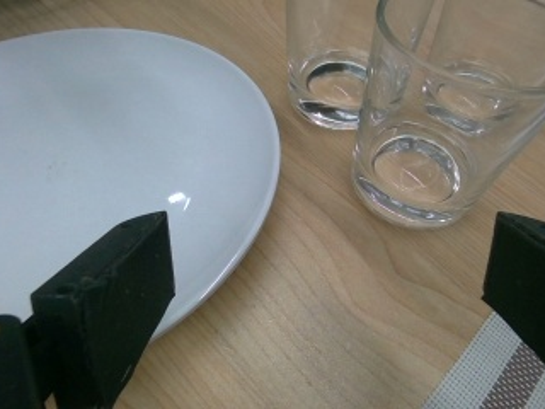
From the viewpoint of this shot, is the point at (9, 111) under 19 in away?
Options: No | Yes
Yes
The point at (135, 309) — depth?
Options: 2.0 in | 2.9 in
2.9 in
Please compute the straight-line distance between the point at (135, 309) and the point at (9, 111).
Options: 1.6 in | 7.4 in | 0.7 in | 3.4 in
7.4 in
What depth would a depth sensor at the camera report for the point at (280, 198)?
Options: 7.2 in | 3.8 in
7.2 in
